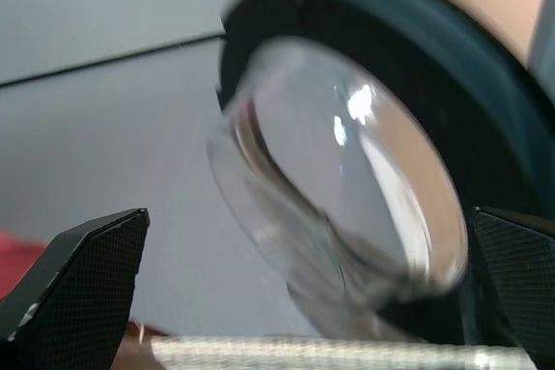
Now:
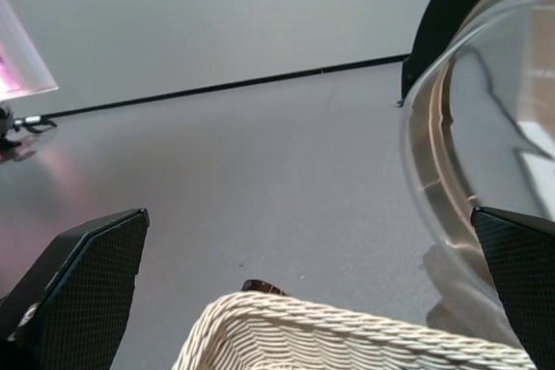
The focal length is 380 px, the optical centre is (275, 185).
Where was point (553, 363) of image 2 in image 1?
on the gripper
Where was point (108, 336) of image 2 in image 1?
on the gripper
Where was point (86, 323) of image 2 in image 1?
on the gripper
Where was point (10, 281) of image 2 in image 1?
out of view
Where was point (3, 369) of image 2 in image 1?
on the gripper
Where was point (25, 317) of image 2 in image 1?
on the gripper
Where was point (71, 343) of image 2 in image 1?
on the gripper
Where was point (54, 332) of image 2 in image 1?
on the gripper
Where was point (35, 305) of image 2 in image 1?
on the gripper
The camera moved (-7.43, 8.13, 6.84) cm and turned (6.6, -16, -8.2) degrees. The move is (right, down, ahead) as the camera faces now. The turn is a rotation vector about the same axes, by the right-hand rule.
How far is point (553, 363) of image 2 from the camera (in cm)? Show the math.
Match in image 1: it moves with the camera, so can't triangulate
Estimated depth ≈ 7.6 cm
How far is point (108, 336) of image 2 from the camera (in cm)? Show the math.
Match in image 1: it moves with the camera, so can't triangulate
Estimated depth ≈ 8.1 cm
